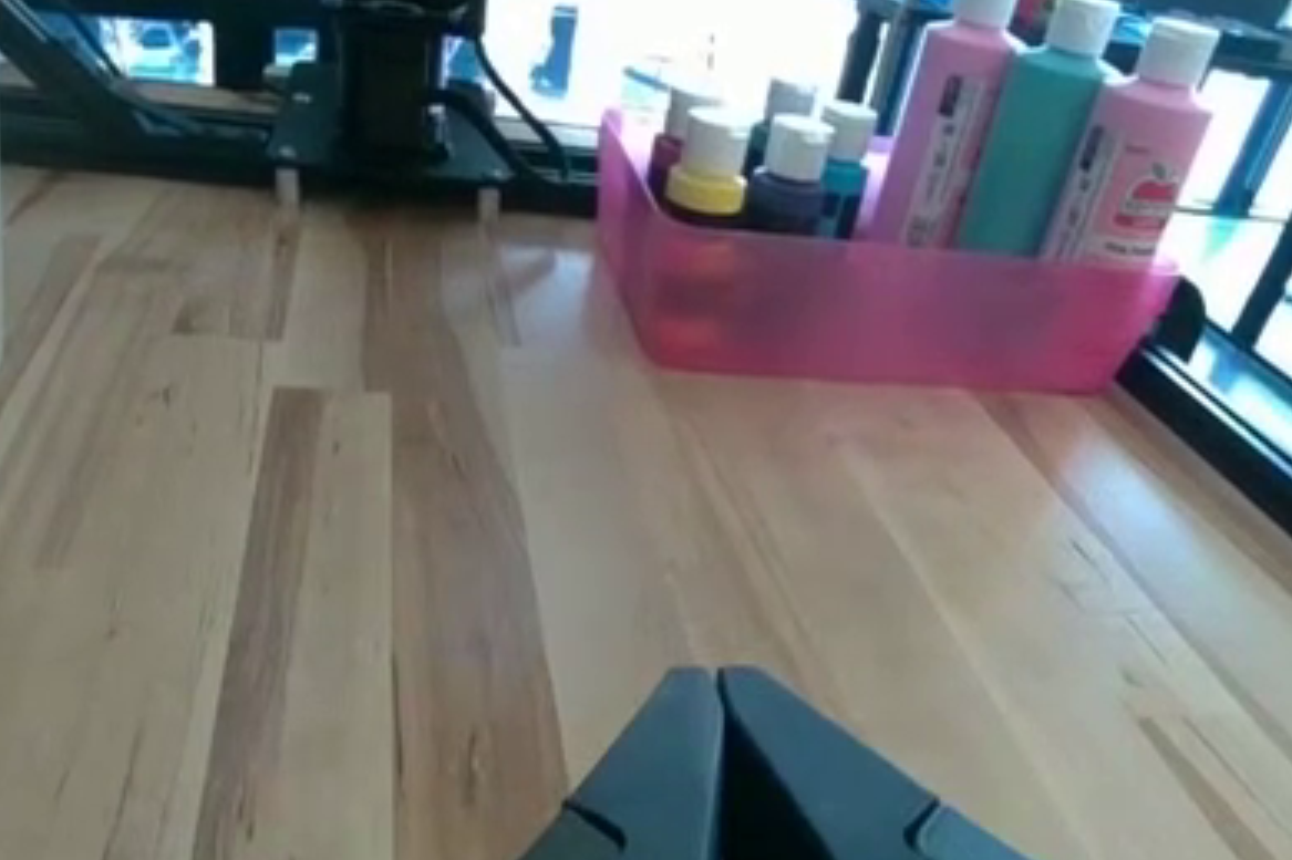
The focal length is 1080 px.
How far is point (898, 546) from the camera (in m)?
0.387
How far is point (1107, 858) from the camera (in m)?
0.280
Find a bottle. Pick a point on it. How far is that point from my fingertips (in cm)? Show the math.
Where the fingertips would meet: at (733, 705), depth ≈ 10.9 cm
Bottle: at (1150, 121), depth ≈ 45.2 cm
Forward = object depth - fingertip depth = 45.2 - 10.9 = 34.3 cm
Right of the fingertips ≈ 20.9 cm
Down from the fingertips ≈ -18.7 cm
Distance = √(forward² + right² + down²) = √(34.3² + 20.9² + (-18.7)²) = 44.3 cm
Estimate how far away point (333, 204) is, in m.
0.571
